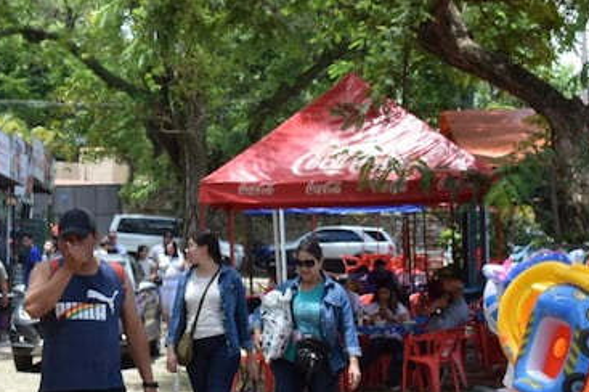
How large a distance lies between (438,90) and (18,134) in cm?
975

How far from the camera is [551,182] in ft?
47.1

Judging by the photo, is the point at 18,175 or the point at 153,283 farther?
the point at 18,175

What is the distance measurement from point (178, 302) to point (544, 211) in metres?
5.74

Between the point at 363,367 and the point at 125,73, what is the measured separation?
17.5 metres

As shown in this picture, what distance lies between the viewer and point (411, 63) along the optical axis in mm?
15815

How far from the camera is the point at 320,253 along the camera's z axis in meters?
9.57

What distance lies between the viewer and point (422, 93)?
87.9ft

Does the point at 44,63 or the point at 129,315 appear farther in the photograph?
the point at 44,63

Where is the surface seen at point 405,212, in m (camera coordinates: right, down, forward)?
(1.84, 0.28, 24.76)

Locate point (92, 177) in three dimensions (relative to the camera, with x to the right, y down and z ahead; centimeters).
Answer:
(-864, -79, 6246)

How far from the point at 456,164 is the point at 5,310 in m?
12.1

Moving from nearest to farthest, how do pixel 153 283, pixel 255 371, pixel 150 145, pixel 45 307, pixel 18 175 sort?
pixel 45 307 → pixel 255 371 → pixel 153 283 → pixel 18 175 → pixel 150 145

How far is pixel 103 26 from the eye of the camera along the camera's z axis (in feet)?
50.6

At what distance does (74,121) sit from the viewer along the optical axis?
38.5 meters

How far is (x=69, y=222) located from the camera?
22.7ft

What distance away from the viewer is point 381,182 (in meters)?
15.2

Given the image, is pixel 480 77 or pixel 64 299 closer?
pixel 64 299

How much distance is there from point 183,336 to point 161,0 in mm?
5330

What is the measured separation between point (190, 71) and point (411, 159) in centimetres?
911

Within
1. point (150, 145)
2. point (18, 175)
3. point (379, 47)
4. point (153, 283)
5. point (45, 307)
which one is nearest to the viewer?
point (45, 307)

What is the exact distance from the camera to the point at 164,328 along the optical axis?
77.2 ft

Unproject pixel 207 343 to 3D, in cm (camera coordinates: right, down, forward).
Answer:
(-58, 98, 983)
